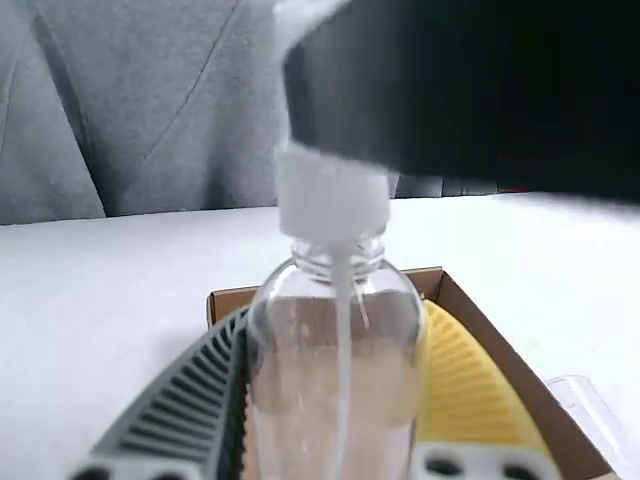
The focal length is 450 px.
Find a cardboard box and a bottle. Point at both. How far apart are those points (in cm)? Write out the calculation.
Cardboard box: at (578, 460), depth ≈ 19.8 cm
Bottle: at (334, 330), depth ≈ 9.5 cm
Difference in the image plane ≈ 13.4 cm
Depth difference = 19.8 - 9.5 = 10.3 cm
Straight-line distance = √(difference in the image plane² + depth difference²) = √(13.4² + 10.3²) = 16.9 cm
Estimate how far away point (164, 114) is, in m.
0.394
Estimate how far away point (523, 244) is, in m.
0.439
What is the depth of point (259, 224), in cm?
45.2
